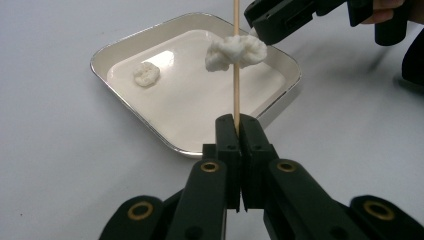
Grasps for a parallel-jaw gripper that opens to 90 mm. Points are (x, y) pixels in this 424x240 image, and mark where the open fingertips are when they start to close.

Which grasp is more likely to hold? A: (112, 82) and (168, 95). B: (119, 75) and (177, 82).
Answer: B

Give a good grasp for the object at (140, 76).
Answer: [[127, 74], [168, 83]]

